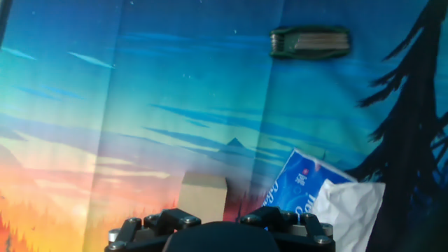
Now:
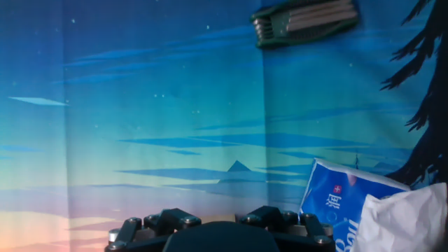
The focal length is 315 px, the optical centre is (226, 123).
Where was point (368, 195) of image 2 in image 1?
[326, 179]
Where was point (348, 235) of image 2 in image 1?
[306, 205]
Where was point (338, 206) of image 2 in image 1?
[303, 183]
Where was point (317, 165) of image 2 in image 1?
[294, 152]
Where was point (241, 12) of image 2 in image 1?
[263, 24]
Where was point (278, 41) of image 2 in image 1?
[287, 55]
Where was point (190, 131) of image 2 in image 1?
[205, 108]
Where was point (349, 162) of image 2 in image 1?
[319, 154]
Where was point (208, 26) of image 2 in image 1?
[235, 31]
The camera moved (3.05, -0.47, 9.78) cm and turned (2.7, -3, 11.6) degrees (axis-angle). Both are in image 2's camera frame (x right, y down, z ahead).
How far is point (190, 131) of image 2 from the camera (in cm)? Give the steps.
In image 1: (205, 108)
Lens distortion: small
Without the rotation = (205, 108) rotated by (-2.7, 3, -11.6) degrees = (220, 126)
Disparity in x = 220 - 190 = 30 px
Pixels from centre = 220 - 226 = -6 px
Depth = (focal length * move right - pixels from centre * move ahead) / disparity = (315 * 3.05 - (-6) * 9.78) / 30 = (960.75 - (-58.68)) / 30 = 1019.43 / 30 = 34.0 cm
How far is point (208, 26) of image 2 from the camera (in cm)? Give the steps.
In image 1: (235, 31)
Lens distortion: small
Without the rotation = (235, 31) rotated by (-2.7, 3, -11.6) degrees = (234, 45)
Disparity in x = 234 - 208 = 26 px
Pixels from centre = 234 - 226 = 8 px
Depth = (focal length * move right - pixels from centre * move ahead) / disparity = (315 * 3.05 - 8 * 9.78) / 26 = (960.75 - 78.24) / 26 = 882.51 / 26 = 33.9 cm
